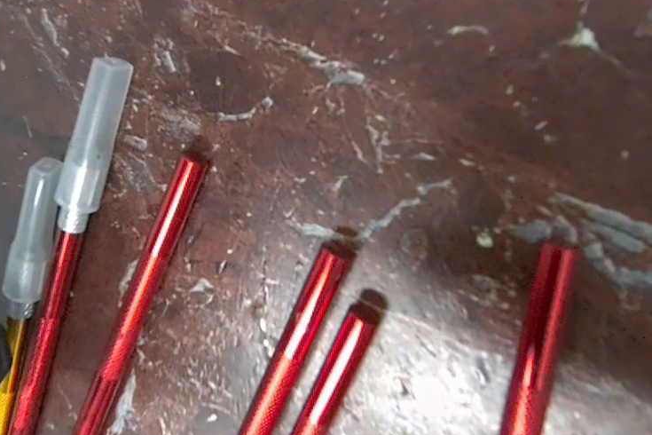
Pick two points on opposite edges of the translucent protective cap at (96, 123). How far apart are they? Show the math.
Real size ≈ 4.9 cm
Edges: (68, 231), (115, 57)
Size in the image = √((115 − 68)² + (231 − 57)²) = 180 px
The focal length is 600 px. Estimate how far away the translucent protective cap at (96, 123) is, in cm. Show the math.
Distance from the camera = focal length × real size / size in the image = 600 × 4.9 / 180 = 16.3 cm
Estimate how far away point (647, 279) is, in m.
0.114
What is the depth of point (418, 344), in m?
0.136
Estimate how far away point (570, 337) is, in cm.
12.1
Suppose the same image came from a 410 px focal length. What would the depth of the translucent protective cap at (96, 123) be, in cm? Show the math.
Distance from the camera = focal length × real size / size in the image = 410 × 4.9 / 180 = 11.2 cm
